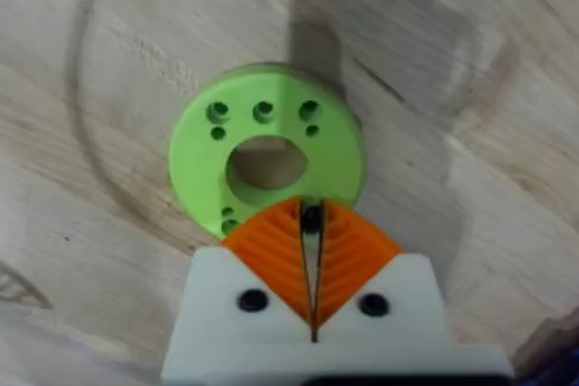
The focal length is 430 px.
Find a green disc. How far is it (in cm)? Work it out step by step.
Pixel: (262, 100)
Edge pixels: (168, 167), (355, 122)
Span in pixels = sqrt((355 - 168)^2 + (167 - 122)^2) = 192 px
Real span ≈ 8.4 cm
Distance = focal length * real span / span in pixels = 430 * 8.4 / 192 = 18.8 cm
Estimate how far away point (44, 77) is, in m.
0.189
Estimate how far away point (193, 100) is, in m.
0.177
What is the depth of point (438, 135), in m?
0.206
